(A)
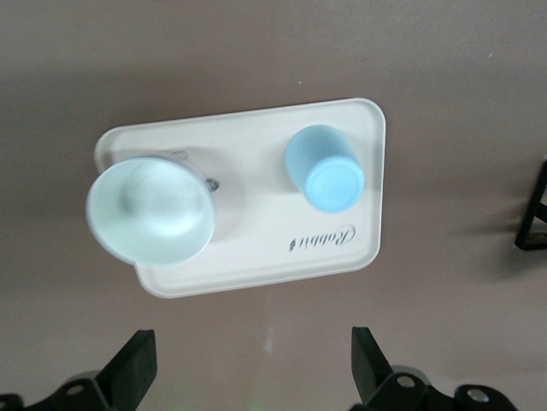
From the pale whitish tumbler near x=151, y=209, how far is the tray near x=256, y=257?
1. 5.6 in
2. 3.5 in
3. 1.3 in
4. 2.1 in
1. 5.6 in
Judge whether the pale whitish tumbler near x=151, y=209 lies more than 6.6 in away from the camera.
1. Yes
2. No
1. Yes
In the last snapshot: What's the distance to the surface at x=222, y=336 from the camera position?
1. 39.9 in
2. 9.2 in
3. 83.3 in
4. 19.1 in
4. 19.1 in
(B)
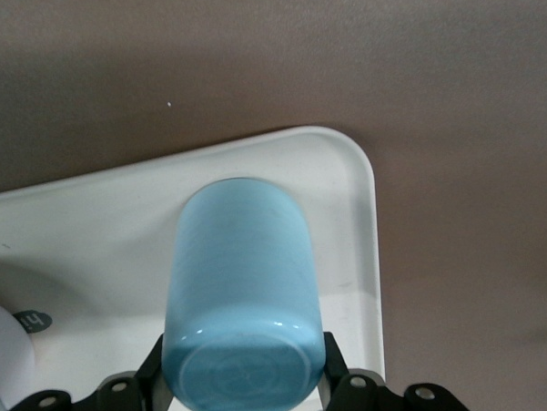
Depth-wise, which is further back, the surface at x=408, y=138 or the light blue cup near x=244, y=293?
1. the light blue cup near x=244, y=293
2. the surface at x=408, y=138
2. the surface at x=408, y=138
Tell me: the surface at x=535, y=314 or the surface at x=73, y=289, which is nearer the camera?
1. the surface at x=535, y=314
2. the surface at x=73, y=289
2. the surface at x=73, y=289
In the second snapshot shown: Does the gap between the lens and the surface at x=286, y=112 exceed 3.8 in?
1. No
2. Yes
2. Yes
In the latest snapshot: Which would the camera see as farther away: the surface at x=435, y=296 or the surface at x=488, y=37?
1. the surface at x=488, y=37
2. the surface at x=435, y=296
2. the surface at x=435, y=296
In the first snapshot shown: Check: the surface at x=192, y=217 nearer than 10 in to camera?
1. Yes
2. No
2. No
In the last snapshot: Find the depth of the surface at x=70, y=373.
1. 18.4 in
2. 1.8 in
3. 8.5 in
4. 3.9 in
3. 8.5 in
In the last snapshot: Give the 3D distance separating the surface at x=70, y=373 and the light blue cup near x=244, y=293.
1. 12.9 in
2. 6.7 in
2. 6.7 in
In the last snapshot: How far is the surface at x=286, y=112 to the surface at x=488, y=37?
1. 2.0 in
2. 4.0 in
2. 4.0 in
